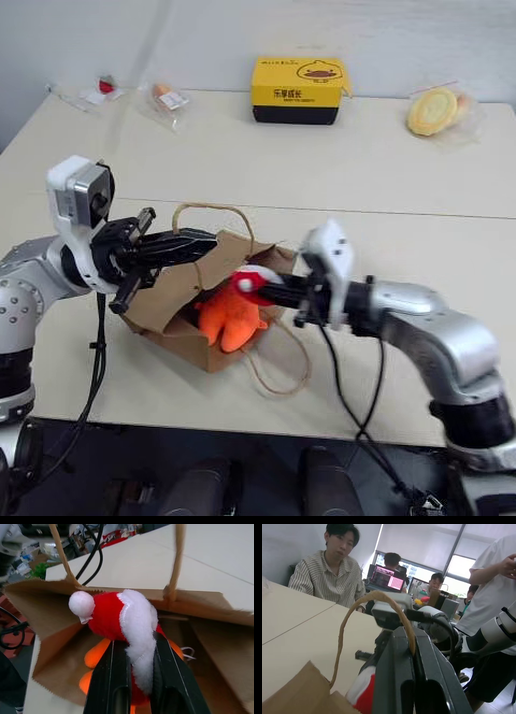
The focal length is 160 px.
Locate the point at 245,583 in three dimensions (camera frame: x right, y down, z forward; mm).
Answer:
(219, -61, 278)

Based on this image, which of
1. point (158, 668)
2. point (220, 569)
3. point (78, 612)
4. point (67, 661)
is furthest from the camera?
point (220, 569)

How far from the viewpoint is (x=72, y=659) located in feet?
0.638

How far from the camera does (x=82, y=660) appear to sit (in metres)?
0.197

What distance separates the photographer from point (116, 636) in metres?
0.074

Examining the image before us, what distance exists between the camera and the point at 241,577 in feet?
0.961

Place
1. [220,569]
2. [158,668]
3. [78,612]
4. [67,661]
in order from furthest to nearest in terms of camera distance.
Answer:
[220,569], [67,661], [78,612], [158,668]

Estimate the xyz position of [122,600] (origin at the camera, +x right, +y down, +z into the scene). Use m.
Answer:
(-0.001, -0.008, 0.076)

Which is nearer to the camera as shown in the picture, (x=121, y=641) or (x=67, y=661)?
(x=121, y=641)

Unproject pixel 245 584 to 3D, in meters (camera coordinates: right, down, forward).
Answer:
(0.218, -0.060, 0.277)

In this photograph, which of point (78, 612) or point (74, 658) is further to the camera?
point (74, 658)

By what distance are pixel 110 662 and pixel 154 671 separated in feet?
0.062

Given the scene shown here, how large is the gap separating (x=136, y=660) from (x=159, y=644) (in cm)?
1.3

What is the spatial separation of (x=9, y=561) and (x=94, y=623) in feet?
0.827

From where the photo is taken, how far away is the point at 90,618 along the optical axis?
0.091m

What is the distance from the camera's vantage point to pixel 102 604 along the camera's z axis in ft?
0.272

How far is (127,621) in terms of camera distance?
6.9 cm

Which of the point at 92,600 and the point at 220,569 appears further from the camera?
the point at 220,569

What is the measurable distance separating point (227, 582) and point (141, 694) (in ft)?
1.020

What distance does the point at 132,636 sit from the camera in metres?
0.067

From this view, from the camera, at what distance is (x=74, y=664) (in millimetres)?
193

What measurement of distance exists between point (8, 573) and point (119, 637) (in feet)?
0.943
